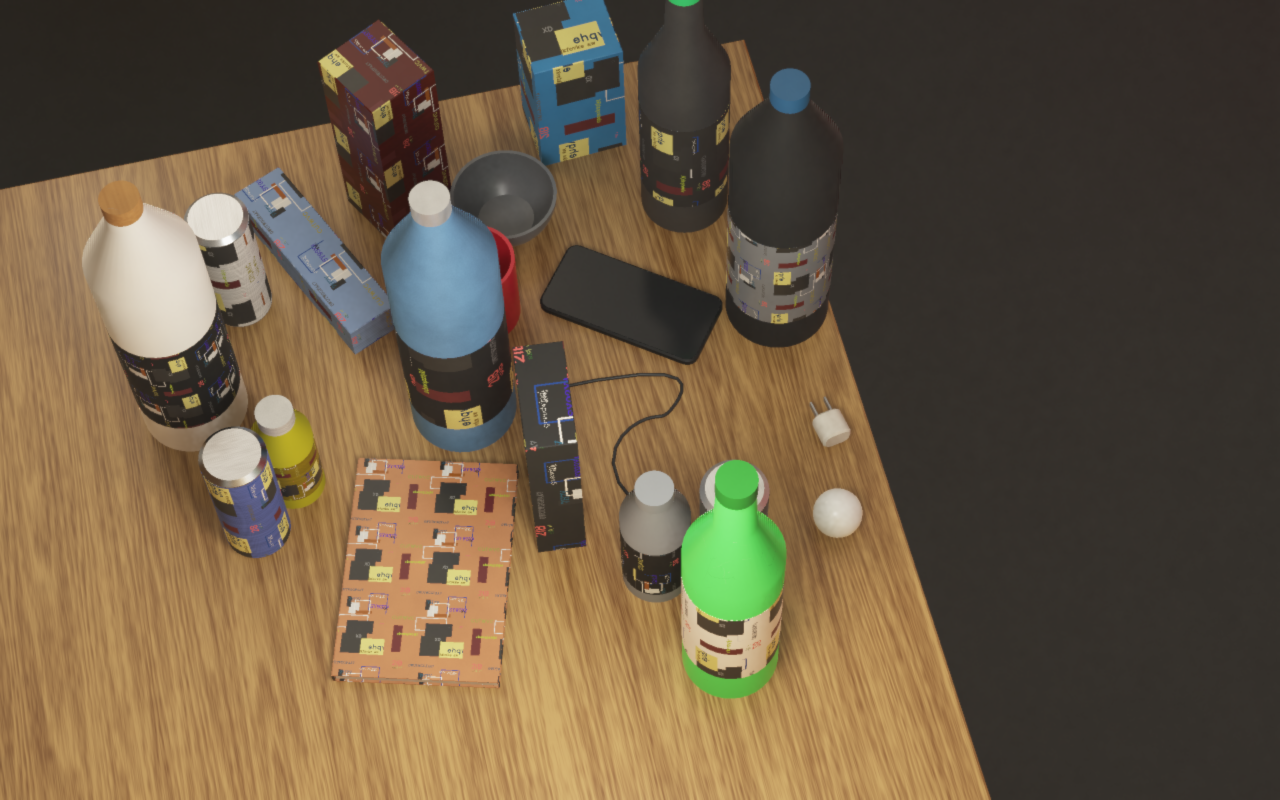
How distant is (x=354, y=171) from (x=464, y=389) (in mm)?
258

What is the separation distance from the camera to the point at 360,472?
1.961 meters

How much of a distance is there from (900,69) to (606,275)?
130.8 cm

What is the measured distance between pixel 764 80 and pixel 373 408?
1.380 metres

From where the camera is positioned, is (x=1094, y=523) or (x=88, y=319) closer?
(x=88, y=319)

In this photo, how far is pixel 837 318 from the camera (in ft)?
10.057

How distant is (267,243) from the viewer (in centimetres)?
206.9

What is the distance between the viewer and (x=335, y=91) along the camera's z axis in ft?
6.368

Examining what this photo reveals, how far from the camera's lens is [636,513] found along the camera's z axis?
5.950ft

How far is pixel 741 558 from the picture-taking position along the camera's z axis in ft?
5.528

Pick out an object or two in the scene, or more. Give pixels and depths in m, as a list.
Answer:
- can (245,491): 1.833 m
- box (550,445): 1.781 m

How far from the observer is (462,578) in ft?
6.276

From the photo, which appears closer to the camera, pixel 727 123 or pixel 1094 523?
pixel 727 123

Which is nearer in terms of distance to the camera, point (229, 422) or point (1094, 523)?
point (229, 422)

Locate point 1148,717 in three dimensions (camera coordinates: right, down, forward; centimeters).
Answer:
(59.4, 37.1, 279.4)

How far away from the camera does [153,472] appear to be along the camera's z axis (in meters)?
1.978

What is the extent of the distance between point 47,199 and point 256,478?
1.429ft

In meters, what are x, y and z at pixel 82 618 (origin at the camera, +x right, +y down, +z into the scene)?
(-0.446, 0.175, 1.914)
